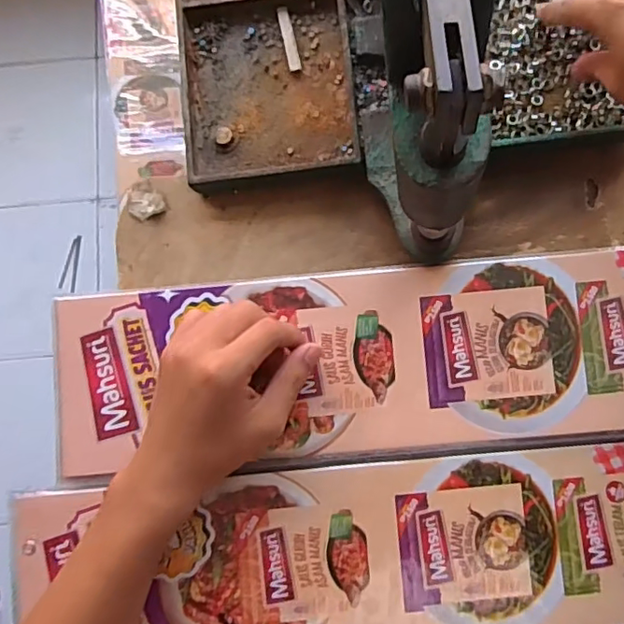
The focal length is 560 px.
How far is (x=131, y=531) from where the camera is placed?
364 mm

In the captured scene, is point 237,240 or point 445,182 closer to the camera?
point 445,182

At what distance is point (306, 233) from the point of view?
0.44 metres

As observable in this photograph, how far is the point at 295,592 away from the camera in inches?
16.31

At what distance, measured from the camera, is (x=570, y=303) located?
1.249 feet

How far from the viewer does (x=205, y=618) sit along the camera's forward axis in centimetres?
42.4

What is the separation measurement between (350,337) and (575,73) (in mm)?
254

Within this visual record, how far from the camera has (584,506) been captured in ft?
1.27

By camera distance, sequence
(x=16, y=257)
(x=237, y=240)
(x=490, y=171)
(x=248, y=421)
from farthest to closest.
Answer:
(x=16, y=257) > (x=237, y=240) > (x=490, y=171) > (x=248, y=421)

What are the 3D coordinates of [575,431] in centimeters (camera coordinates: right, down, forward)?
(18.6, 8.4, 37.9)

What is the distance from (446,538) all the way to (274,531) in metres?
0.12

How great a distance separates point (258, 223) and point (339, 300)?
0.311 ft

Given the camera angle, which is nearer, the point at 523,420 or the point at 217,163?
the point at 523,420

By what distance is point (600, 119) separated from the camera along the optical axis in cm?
38.3

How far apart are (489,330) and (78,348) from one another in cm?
29.9

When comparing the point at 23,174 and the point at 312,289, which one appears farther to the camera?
the point at 23,174

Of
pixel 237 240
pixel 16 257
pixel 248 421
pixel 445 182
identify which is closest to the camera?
pixel 445 182

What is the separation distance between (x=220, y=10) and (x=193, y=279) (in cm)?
21.5

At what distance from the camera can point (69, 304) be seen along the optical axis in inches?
17.39

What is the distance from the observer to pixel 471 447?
395 millimetres

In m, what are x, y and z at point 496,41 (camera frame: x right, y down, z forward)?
(0.141, -0.207, 0.403)

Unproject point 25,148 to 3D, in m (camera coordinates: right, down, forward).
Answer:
(-0.680, -0.402, 1.464)

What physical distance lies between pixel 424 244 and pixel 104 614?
0.30 m
